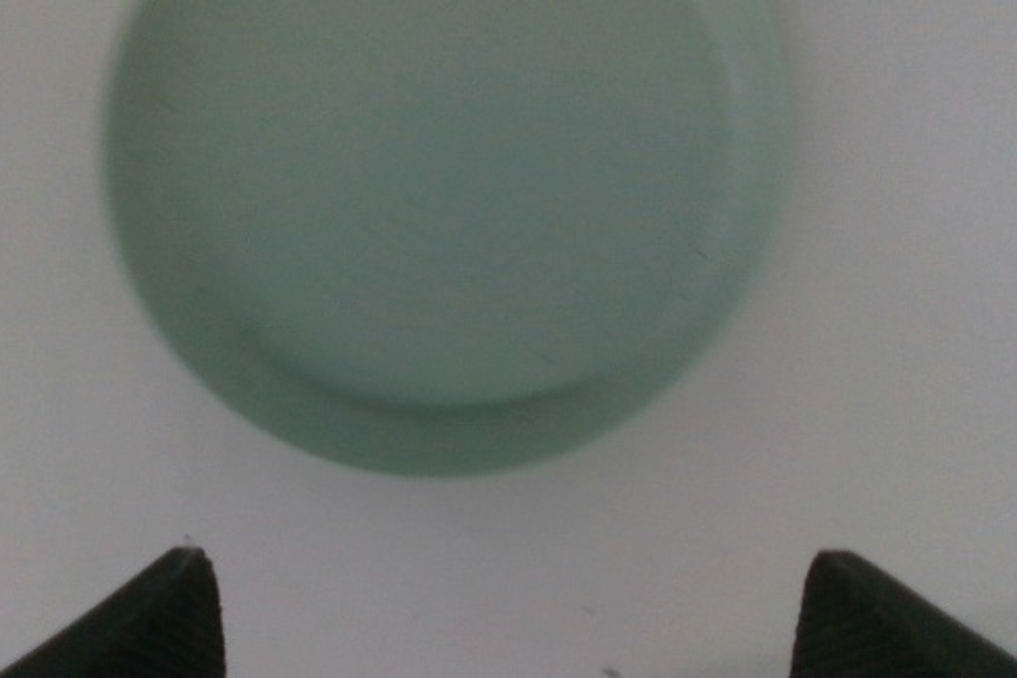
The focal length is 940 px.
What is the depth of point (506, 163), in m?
0.269
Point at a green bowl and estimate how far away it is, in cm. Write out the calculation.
Position in the image: (444, 190)
Opposite edges: (119, 237), (766, 237)
Size in the image = 766 - 119 = 647 px
Real size ~ 18.5 cm
Distance from the camera = focal length * real size / size in the image = 940 * 18.5 / 647 = 26.9 cm
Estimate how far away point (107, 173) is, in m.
0.271
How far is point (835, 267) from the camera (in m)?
0.269
